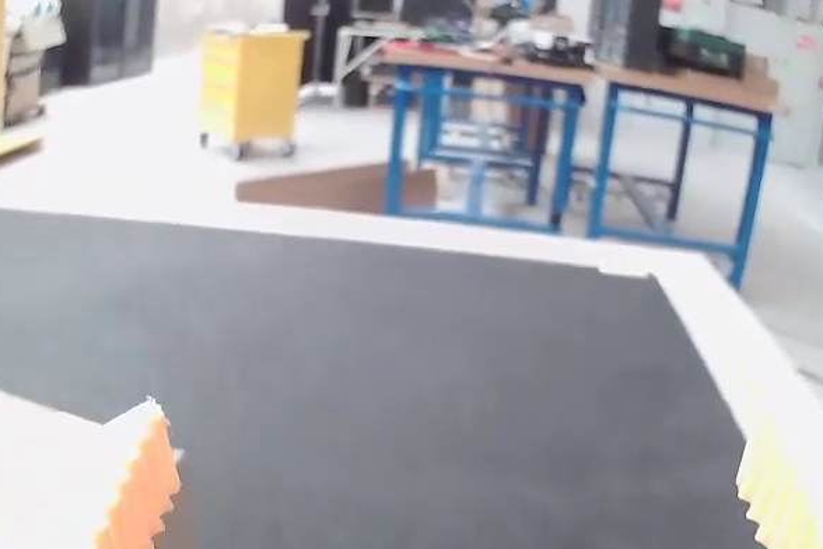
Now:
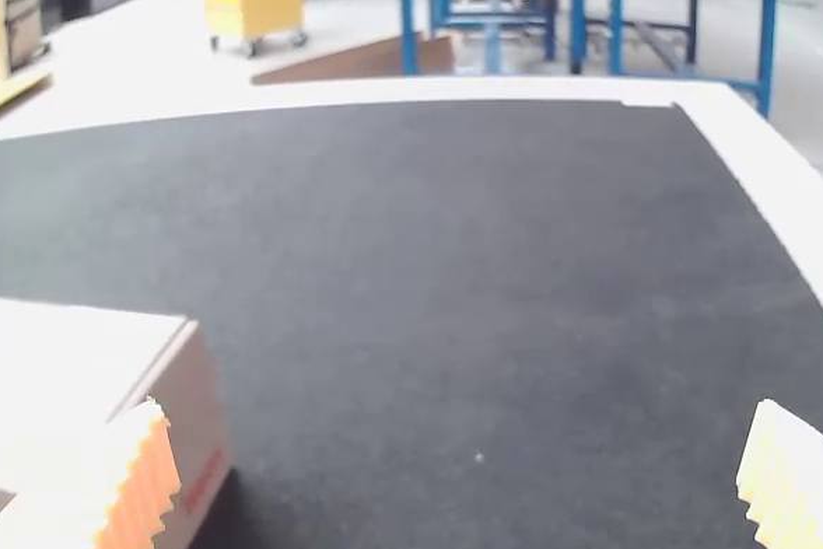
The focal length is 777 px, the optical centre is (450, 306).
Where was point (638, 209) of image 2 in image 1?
[603, 382]
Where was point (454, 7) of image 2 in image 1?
[443, 139]
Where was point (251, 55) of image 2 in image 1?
[238, 157]
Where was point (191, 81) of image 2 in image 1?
[177, 175]
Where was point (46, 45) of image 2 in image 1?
[41, 107]
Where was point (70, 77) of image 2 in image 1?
[61, 145]
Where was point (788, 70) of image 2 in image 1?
[768, 233]
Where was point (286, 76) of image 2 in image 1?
[274, 192]
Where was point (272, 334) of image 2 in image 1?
[243, 463]
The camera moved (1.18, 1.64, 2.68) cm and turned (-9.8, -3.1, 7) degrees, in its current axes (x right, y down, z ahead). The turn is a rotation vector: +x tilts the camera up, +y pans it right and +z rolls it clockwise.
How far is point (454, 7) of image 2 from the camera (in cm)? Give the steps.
Match in image 1: (443, 139)
Lens distortion: too large to triangulate
Depth ≈ 472.6 cm
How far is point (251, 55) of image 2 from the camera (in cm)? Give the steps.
Match in image 1: (238, 157)
Lens distortion: too large to triangulate
Depth ≈ 422.5 cm
